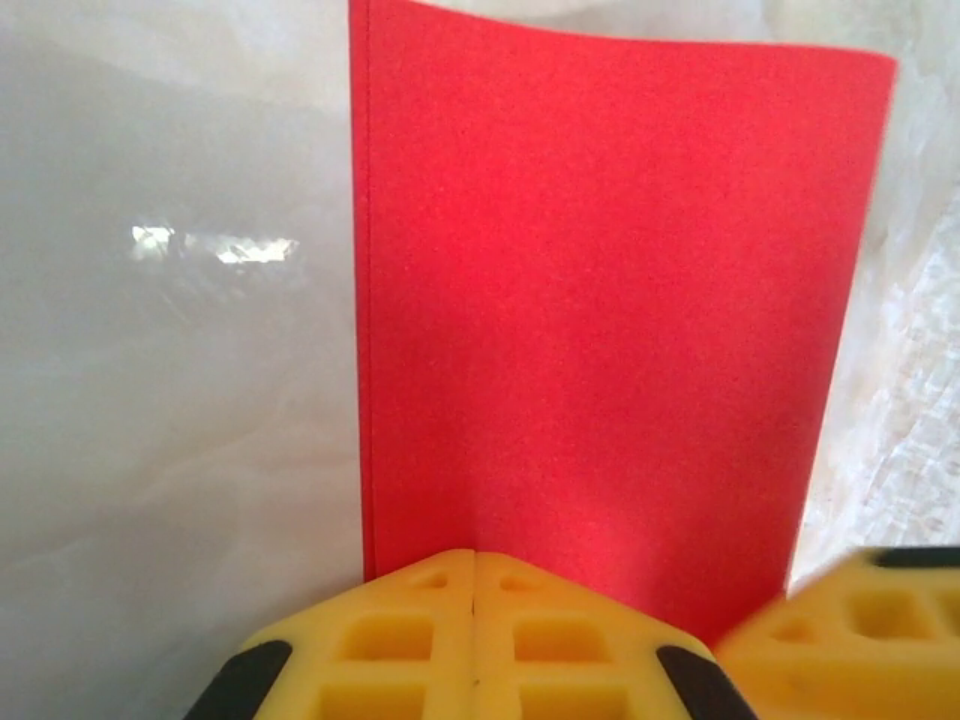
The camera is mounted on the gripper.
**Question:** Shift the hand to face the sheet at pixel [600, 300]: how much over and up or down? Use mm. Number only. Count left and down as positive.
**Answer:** -20, -39

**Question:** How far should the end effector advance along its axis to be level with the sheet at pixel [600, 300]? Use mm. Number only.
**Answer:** 23

